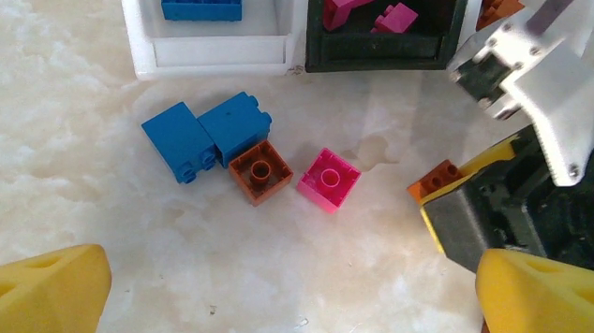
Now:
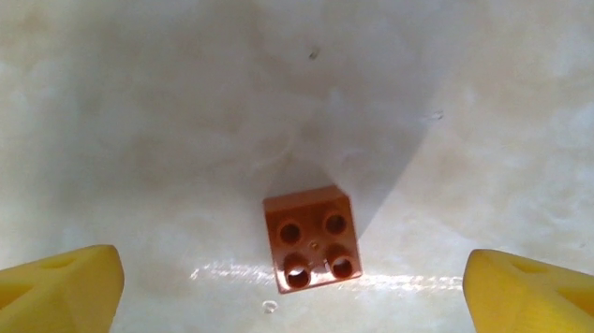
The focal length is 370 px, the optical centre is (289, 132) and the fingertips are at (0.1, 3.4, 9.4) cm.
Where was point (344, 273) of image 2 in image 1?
out of view
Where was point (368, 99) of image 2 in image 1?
[255, 328]
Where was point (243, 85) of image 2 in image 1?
out of view
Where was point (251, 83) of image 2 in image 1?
out of view
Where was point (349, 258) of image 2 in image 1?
out of view
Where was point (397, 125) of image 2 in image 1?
out of view
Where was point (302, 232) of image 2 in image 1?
out of view
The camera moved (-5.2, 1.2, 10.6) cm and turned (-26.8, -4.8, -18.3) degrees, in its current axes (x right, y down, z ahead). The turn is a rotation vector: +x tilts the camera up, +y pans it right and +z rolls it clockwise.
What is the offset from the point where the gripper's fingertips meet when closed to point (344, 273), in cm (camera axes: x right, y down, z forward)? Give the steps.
Match in image 1: out of view, so can't triangulate
Estimated depth ~ 13.3 cm
Right of the camera = (x - centre x) * depth / focal length = (344 - 289) * 13.3 / 370 = 2.0 cm
Down from the camera = (y - centre y) * depth / focal length = (273 - 132) * 13.3 / 370 = 5.1 cm
From the fingertips = (right, down, depth) - fingertips = (2.0, 5.1, 13.3) - (0.1, 3.4, 9.4) = (1.9, 1.7, 3.9) cm
Is that point where the fingertips would close? no
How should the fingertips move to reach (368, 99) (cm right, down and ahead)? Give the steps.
Match in image 1: (255, 328)
Lens distortion: small
With the camera's turn undone = (255, 328) rotated by (26.8, 4.8, 18.3) degrees = (261, 128)
Disparity in x = 261 - 368 = -107 px
Pixels from centre = 261 - 289 = -28 px
Depth = (focal length * move right - pixels from centre * move ahead) / disparity = (370 * (-5.2) - (-28) * 10.6) / (-107) = (-1924 - (-296.8)) / (-107) = -1627.2 / (-107) = 15.2 cm
Right of the camera = (x - centre x) * depth / focal length = (368 - 289) * 15.2 / 370 = 3.2 cm
Down from the camera = (y - centre y) * depth / focal length = (99 - 132) * 15.2 / 370 = -1.4 cm
From the fingertips = (right, down, depth) - fingertips = (3.2, -1.4, 15.2) - (0.1, 3.4, 9.4) = (3.1, -4.8, 5.8) cm
Is that point where the fingertips would close? no
